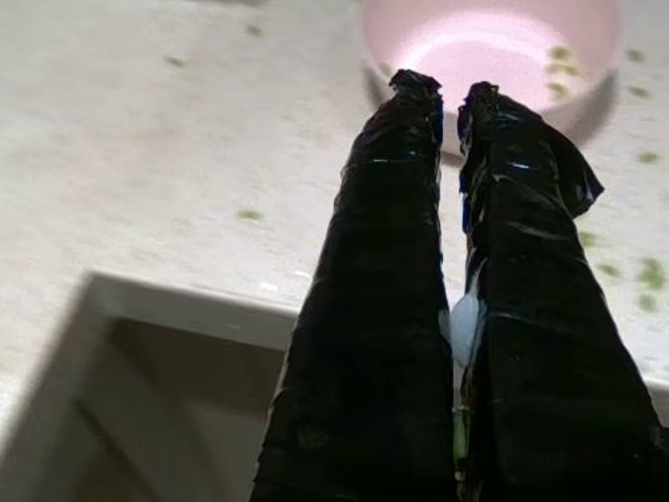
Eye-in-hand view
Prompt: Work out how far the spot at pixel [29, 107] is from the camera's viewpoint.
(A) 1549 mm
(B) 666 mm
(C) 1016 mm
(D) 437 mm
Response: (D) 437 mm

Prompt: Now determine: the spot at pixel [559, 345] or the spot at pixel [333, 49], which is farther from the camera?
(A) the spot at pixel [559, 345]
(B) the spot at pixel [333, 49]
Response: (B) the spot at pixel [333, 49]

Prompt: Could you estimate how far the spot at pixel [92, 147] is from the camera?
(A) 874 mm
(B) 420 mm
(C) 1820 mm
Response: (B) 420 mm

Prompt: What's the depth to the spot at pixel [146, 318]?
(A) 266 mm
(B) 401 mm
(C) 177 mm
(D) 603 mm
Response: (B) 401 mm

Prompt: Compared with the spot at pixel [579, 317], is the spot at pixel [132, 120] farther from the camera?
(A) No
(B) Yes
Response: (B) Yes

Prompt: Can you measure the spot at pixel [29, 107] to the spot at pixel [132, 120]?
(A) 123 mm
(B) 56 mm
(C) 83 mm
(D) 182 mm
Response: (B) 56 mm

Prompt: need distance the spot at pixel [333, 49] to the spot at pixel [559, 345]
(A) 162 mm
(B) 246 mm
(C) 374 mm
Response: (C) 374 mm

